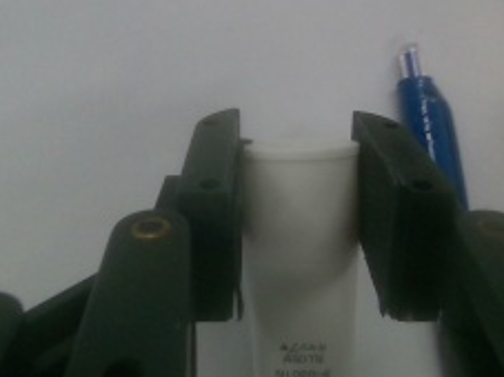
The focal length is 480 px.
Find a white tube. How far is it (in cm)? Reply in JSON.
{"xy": [300, 233], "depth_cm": 8.9}
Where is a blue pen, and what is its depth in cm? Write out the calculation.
Pixel: (425, 114)
Edge pixels: (400, 65), (465, 186)
Span in pixels = √((465 − 400)² + (186 − 65)²) = 137 px
Physical span ≈ 4.0 cm
Depth = focal length × physical span / span in pixels = 480 × 4.0 / 137 = 14.0 cm
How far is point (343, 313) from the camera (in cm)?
9.2
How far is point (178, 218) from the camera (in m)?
0.073
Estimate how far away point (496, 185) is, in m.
0.146
